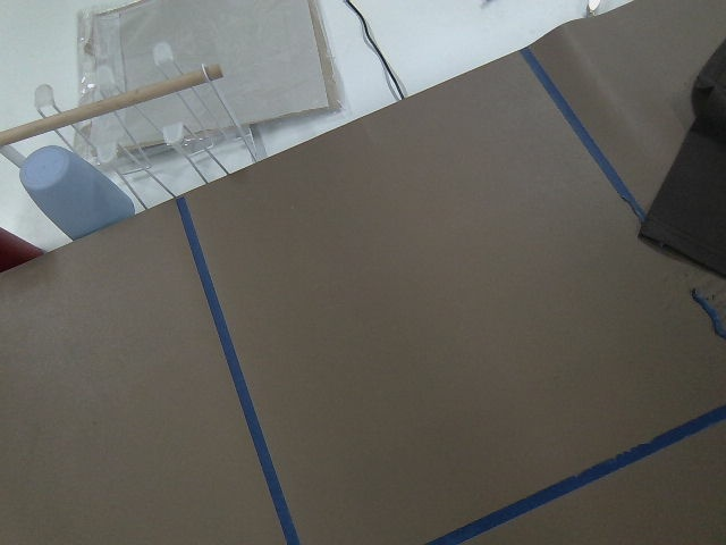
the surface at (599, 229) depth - 49 centimeters.
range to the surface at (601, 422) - 44 centimeters.
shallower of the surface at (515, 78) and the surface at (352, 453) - The surface at (352, 453).
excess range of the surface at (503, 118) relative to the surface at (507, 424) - 10 centimeters.
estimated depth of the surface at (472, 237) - 51 centimeters.
